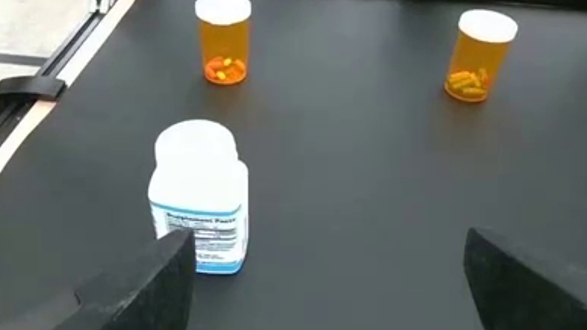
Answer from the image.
Which would take more wrapping paper to cover completely, the white bottle located at (x=200, y=176) or the round white cap located at (x=197, y=140)?
The white bottle.

Set down on a tray, which would leave less free space on it, the round white cap located at (x=197, y=140) or the white bottle located at (x=200, y=176)?
The white bottle.

Which side of the image has the round white cap located at (x=197, y=140) in it, left or right?
Left.

